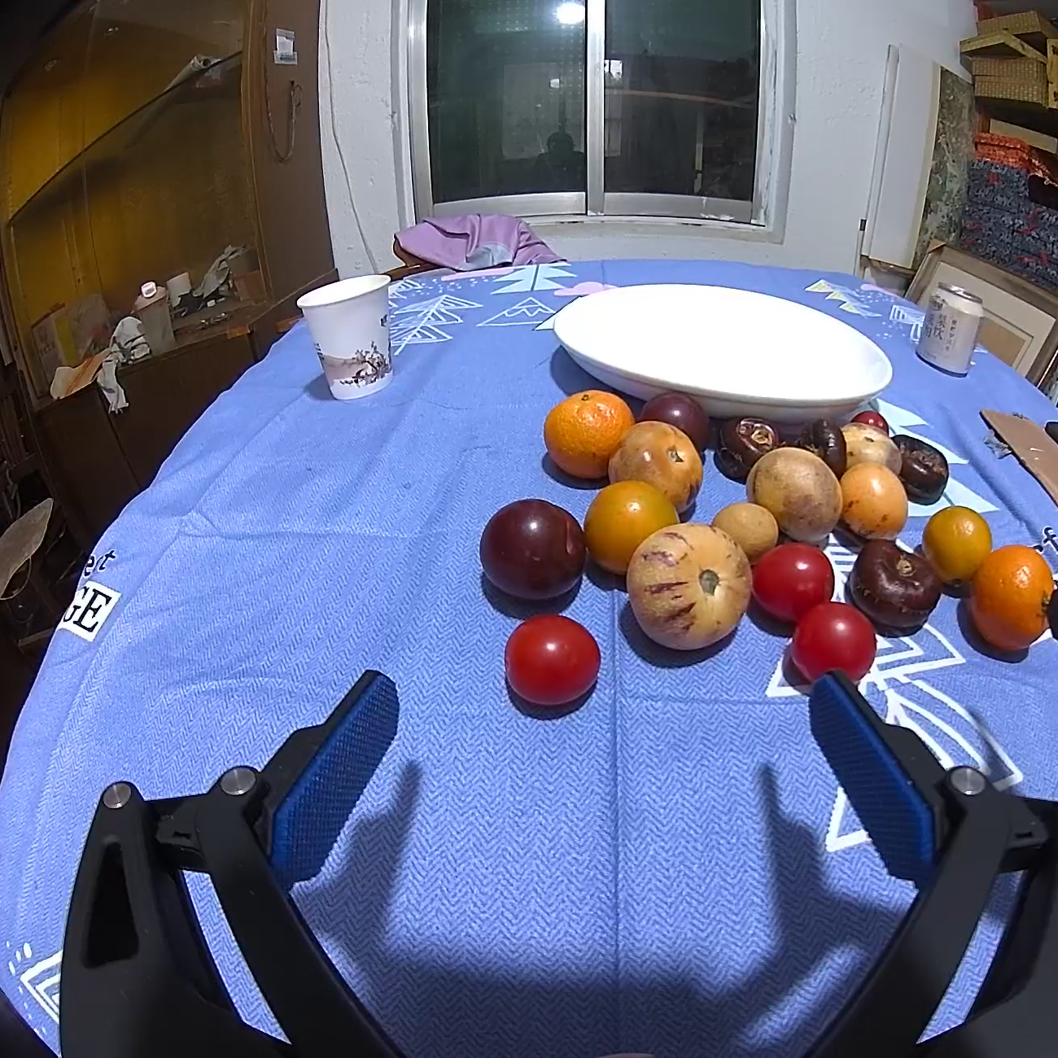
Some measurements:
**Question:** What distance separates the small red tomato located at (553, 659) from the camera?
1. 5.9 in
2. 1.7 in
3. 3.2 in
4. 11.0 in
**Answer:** 1. 5.9 in

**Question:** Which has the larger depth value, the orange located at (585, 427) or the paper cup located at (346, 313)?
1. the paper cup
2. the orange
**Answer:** 1. the paper cup

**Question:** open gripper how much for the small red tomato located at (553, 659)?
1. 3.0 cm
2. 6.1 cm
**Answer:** 1. 3.0 cm

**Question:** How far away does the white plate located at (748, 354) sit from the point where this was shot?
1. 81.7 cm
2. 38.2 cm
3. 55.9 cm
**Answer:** 2. 38.2 cm

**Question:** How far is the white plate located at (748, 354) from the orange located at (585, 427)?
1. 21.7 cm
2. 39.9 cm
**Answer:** 1. 21.7 cm

